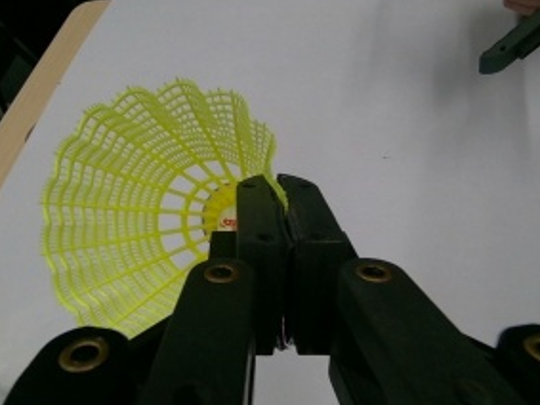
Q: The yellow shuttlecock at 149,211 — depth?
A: 16.6 centimeters
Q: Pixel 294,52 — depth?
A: 41.4 centimeters
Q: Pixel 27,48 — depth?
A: 122.8 centimeters
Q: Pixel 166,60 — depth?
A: 45.5 centimeters
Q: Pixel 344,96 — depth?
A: 37.2 centimeters
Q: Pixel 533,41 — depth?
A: 25.7 centimeters
